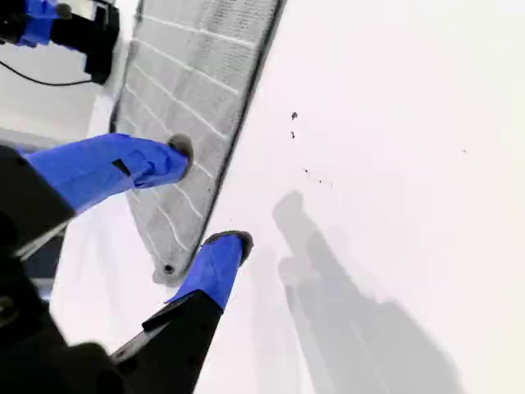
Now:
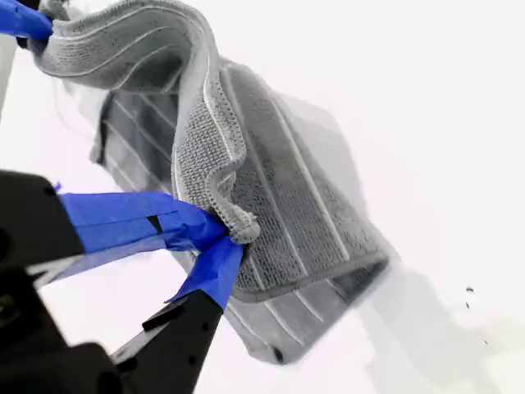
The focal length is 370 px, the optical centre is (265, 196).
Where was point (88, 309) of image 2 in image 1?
[84, 294]
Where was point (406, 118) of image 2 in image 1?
out of view
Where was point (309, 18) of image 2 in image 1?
out of view
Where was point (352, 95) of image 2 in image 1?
out of view
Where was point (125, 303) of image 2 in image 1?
[102, 273]
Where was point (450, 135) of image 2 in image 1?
out of view
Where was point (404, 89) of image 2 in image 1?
out of view
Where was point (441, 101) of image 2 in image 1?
out of view
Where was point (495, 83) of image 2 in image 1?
out of view
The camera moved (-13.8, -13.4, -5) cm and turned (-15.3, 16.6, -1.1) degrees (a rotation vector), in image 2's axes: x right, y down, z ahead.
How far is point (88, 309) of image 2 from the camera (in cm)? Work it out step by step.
In image 1: (84, 294)
Lens distortion: small
With the camera's turn undone = (84, 294) rotated by (15.3, -16.6, 1.1) degrees = (-67, 197)
Shift in x = -67 − 88 = -155 px
Pixels from centre = -67 − 265 = -332 px
Depth = (focal length × move right − pixels from centre × move ahead) / shift = (370 × (-13.8) − (-332) × (-5)) / (-155) = (-5106 − 1660) / (-155) = -6766 / (-155) = 43.7 cm
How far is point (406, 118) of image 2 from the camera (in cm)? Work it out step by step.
In image 1: out of view, so can't triangulate
Depth ≈ 21.5 cm
